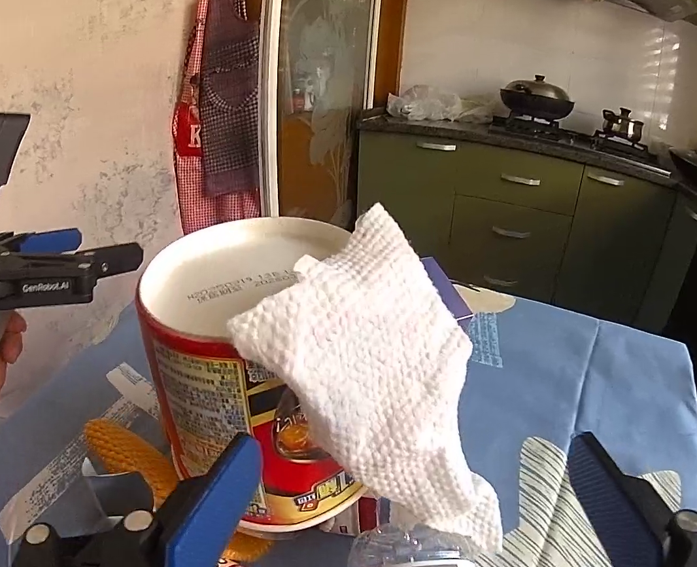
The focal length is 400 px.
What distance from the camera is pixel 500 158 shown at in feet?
4.507

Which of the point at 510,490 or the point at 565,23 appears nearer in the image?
the point at 510,490

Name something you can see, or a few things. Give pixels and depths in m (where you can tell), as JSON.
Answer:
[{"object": "red cup", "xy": [215, 359], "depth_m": 0.129}, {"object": "white paper napkin", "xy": [378, 372], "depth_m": 0.144}, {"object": "orange mesh sleeve", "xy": [118, 450]}]

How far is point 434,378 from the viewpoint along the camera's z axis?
15.9 cm

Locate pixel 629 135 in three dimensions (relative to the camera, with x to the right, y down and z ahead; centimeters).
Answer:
(113.9, -67.3, 130.4)

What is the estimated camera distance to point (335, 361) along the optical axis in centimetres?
13.1

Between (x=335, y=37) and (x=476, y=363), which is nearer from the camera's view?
(x=476, y=363)

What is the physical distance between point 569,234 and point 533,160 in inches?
12.67

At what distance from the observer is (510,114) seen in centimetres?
153.2

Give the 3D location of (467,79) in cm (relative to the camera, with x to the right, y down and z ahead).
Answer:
(53.3, -101.2, 172.2)

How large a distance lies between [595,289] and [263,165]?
1.339 meters

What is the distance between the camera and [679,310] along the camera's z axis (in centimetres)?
102.2

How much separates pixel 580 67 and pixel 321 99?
1.255 metres

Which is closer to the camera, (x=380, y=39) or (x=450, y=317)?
(x=450, y=317)

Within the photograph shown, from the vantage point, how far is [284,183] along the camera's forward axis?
3.796 ft

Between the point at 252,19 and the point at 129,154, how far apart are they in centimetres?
49.2

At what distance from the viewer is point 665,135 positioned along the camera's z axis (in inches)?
55.67

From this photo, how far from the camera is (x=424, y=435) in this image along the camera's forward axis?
15.1 centimetres
